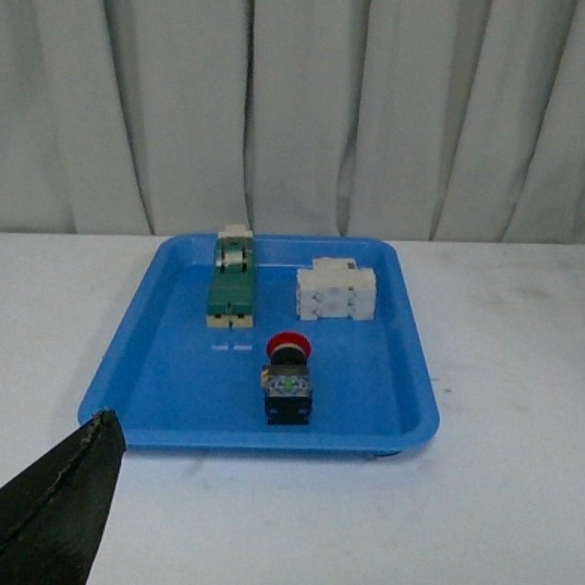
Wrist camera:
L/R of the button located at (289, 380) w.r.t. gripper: Left.
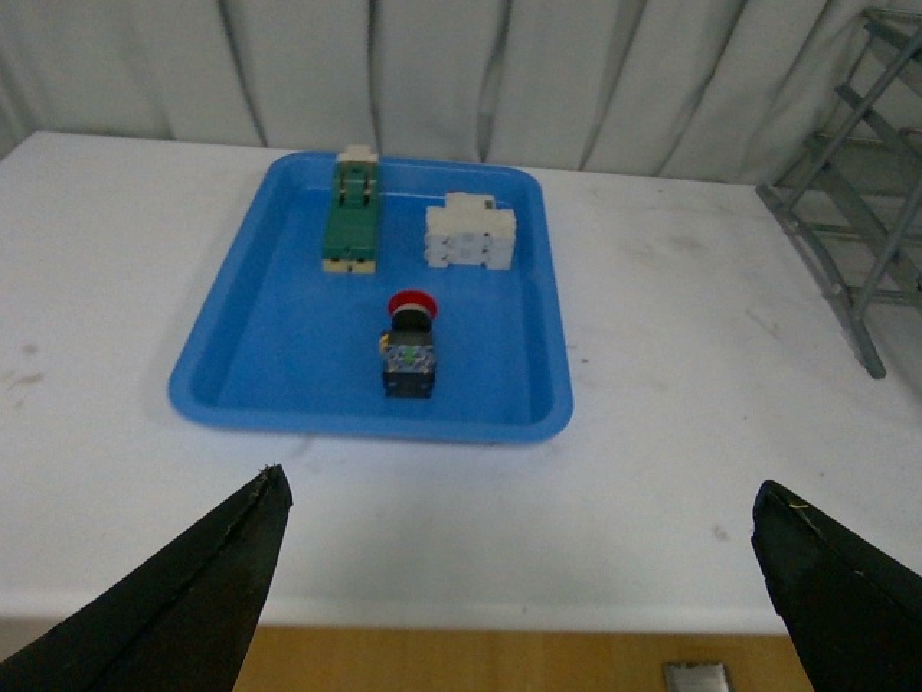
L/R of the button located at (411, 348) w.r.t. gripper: Left.
